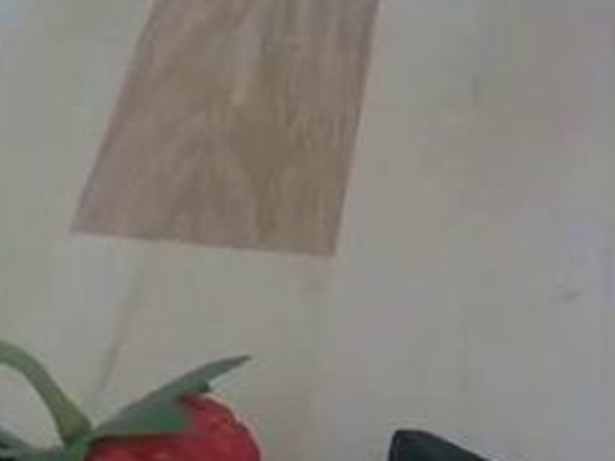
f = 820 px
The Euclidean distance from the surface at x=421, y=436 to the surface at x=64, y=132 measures 0.089 m.
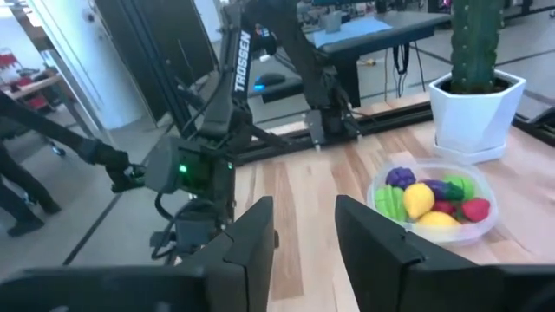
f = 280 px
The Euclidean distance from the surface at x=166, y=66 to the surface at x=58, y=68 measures 3.987 m.
